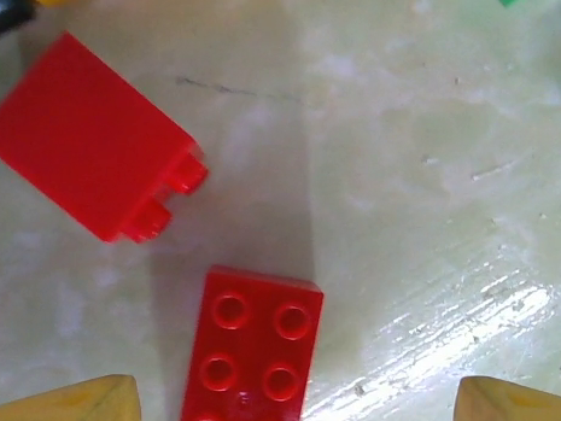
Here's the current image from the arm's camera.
how far r the fingers from the flat red brick
Answer in cm.
Around 3.3 centimeters.
